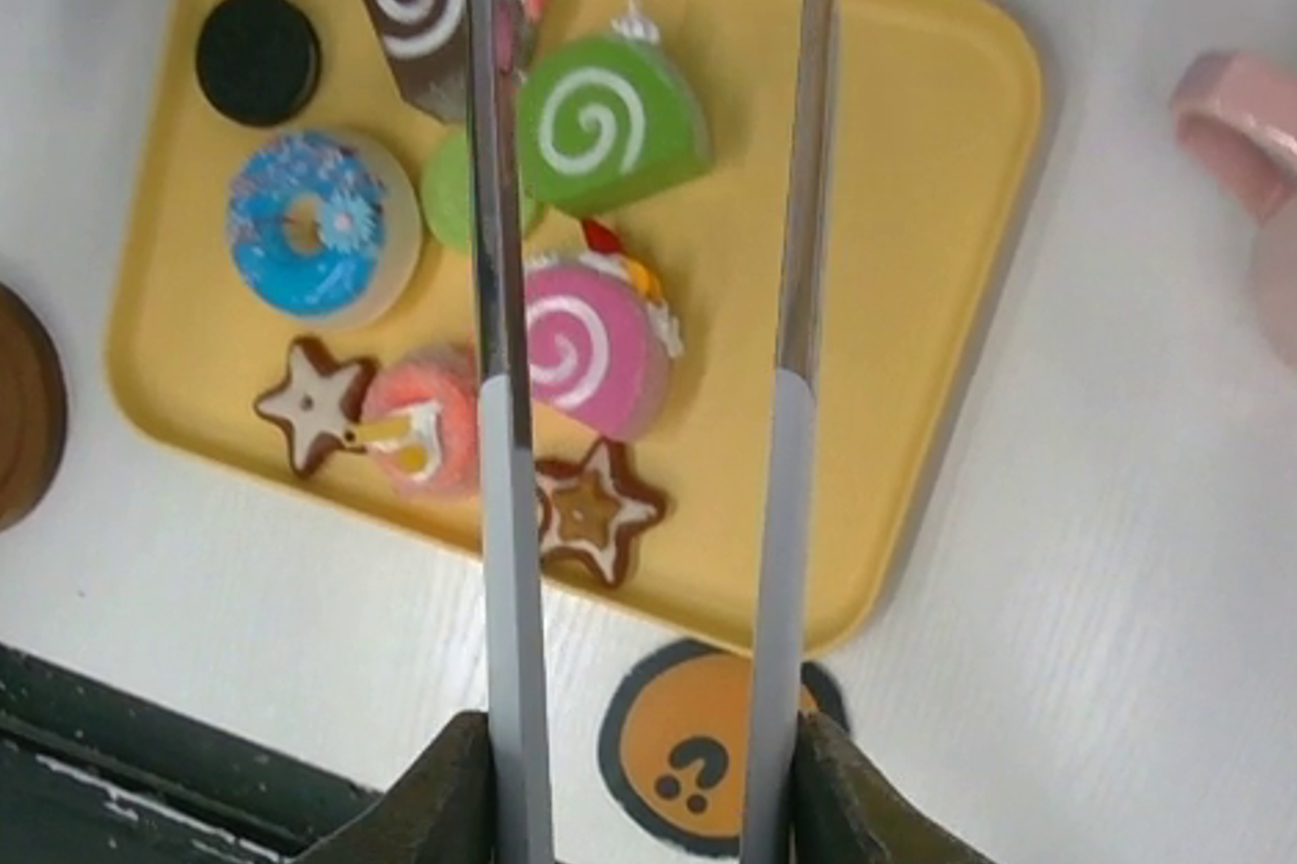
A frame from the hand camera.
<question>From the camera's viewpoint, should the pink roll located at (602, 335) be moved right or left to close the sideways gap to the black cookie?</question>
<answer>Left</answer>
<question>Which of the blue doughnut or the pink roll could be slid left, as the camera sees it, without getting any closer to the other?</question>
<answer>The blue doughnut</answer>
